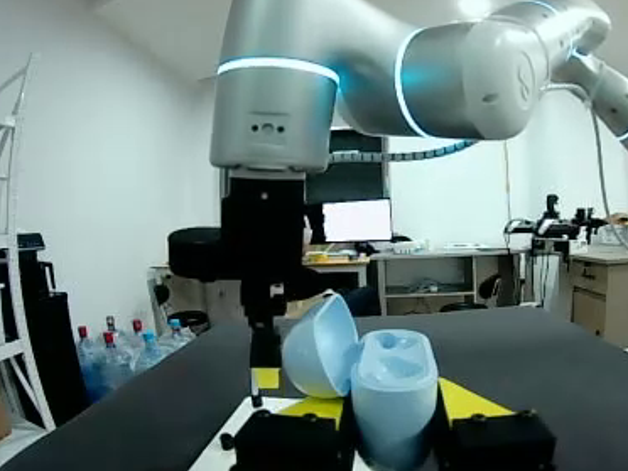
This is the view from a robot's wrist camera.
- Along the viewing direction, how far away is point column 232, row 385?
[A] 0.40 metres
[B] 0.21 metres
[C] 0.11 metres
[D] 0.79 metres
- [A] 0.40 metres
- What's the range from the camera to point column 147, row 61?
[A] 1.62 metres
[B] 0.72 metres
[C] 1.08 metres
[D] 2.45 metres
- [D] 2.45 metres
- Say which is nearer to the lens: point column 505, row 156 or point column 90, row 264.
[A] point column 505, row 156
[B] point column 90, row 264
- [B] point column 90, row 264
